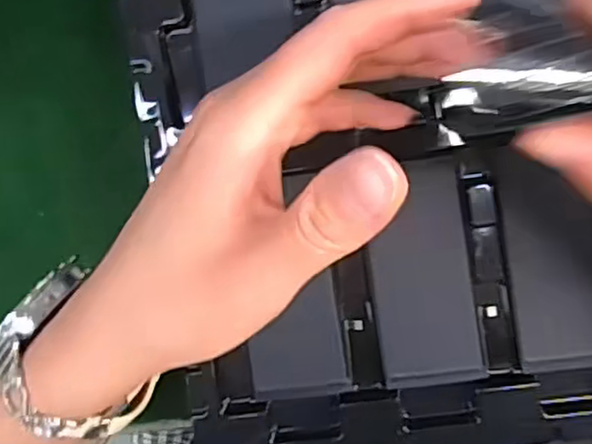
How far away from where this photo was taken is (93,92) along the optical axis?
0.337m

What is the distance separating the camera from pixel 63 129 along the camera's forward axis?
13.23 inches

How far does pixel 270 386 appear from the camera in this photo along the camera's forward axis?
0.984ft

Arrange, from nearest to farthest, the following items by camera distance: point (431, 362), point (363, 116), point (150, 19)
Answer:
point (363, 116)
point (150, 19)
point (431, 362)

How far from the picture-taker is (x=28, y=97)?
32.9cm

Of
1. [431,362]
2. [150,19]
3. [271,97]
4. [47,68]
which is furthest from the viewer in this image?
[47,68]

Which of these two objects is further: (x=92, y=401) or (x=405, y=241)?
(x=405, y=241)

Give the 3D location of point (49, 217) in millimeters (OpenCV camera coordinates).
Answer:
(-130, -3, 338)

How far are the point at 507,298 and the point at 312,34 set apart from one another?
165 mm

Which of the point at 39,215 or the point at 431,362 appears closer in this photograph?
the point at 431,362

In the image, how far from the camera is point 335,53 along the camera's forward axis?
7.15 inches

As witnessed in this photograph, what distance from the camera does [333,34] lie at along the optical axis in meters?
0.181

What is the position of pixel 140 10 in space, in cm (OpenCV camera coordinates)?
(-6.6, -9.0, 26.5)

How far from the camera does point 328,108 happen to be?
240 mm

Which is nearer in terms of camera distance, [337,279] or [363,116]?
[363,116]

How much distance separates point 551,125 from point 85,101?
0.802 ft

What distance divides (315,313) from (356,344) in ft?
0.078

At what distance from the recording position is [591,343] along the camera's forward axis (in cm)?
29.4

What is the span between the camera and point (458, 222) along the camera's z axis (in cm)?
28.2

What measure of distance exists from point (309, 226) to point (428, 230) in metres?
0.134

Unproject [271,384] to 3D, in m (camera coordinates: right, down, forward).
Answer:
(-0.011, 0.072, 0.300)

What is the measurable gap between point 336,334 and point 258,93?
0.480 feet

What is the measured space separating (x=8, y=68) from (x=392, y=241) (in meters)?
0.214
